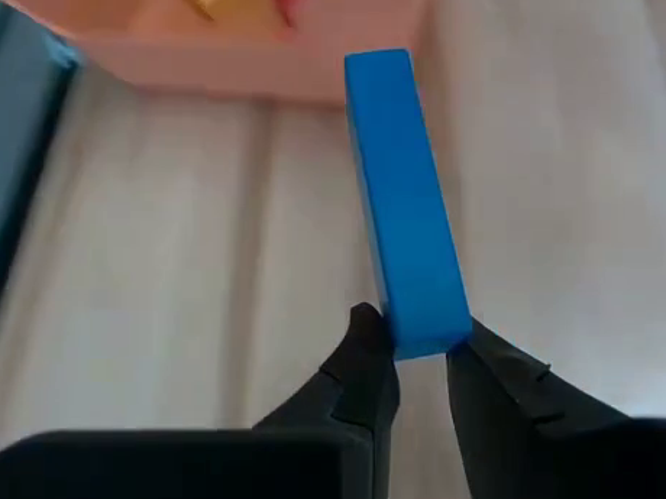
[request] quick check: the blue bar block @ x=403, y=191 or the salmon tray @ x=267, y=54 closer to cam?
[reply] The blue bar block
